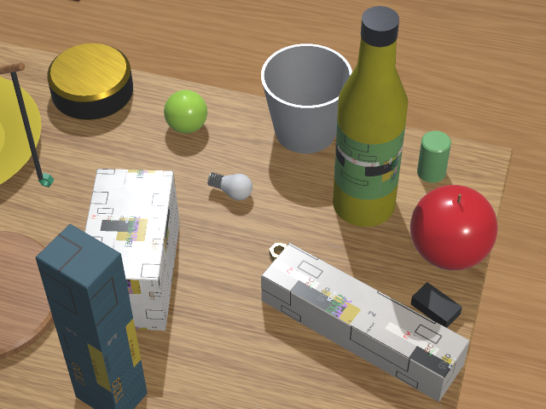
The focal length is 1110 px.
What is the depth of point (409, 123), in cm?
216.7
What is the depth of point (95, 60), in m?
1.139
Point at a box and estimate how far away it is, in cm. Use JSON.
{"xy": [93, 319], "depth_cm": 79.1}
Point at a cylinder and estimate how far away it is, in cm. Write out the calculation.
Position in the image: (433, 156)
Opposite edges: (429, 181), (438, 131)
Span in the image = √((438 − 429)² + (181 − 131)²) = 51 px
True span ≈ 5.0 cm
Depth = focal length × true span ÷ span in the image = 1110 × 5.0 ÷ 51 = 108.8 cm
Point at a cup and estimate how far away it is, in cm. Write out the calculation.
Position in the image: (304, 86)
Opposite edges: (286, 148), (313, 44)
Span in the image = √((313 − 286)² + (148 − 44)²) = 107 px
True span ≈ 10.6 cm
Depth = focal length × true span ÷ span in the image = 1110 × 10.6 ÷ 107 = 110.0 cm
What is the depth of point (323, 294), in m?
0.947
